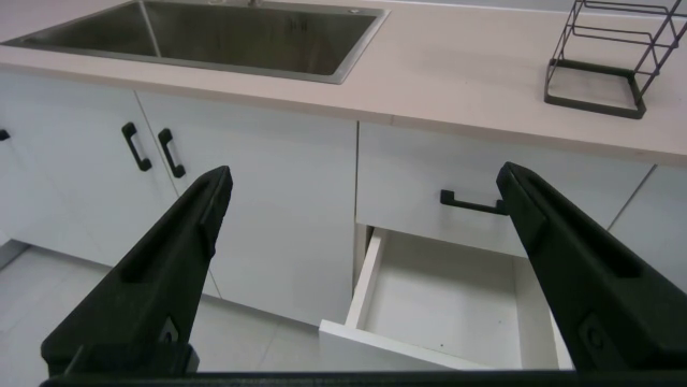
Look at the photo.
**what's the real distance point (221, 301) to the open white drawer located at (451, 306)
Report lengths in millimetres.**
688

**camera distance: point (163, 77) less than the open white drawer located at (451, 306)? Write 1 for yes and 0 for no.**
1

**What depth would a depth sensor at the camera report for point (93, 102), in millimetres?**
636

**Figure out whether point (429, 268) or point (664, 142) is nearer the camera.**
point (664, 142)

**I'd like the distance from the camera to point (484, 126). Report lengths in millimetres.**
446

